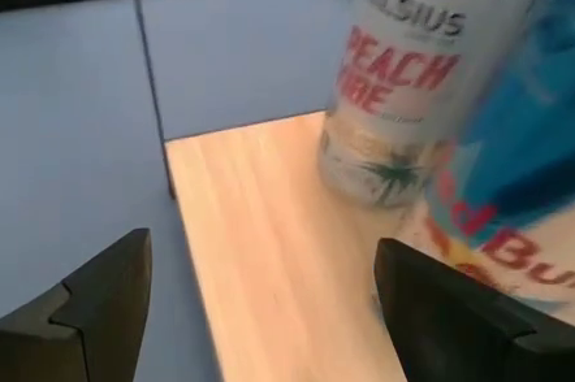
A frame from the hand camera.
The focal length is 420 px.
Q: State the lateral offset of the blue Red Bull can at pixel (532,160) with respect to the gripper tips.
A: 2.3 in to the right
